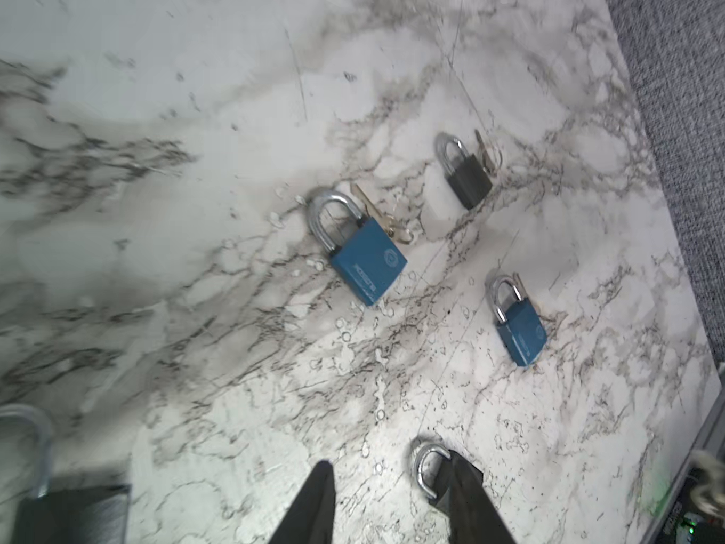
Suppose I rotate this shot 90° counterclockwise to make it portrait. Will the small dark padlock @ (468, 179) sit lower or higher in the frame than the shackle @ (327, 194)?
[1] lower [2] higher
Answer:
2
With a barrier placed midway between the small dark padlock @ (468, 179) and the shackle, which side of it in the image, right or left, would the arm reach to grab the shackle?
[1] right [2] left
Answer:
2
